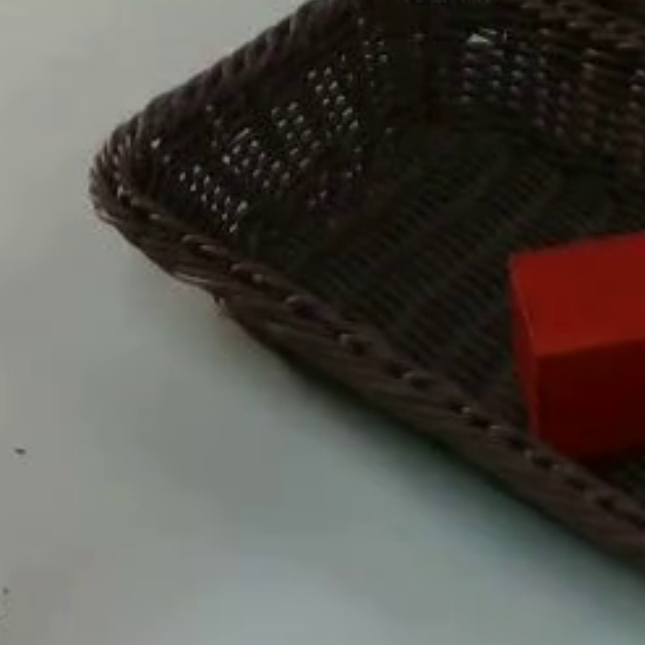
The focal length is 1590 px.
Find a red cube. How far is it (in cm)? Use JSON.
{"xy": [601, 314], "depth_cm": 48.3}
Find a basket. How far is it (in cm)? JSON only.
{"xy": [453, 113], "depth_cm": 63.2}
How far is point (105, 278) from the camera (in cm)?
60.2
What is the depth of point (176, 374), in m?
0.566
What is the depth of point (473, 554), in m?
0.505
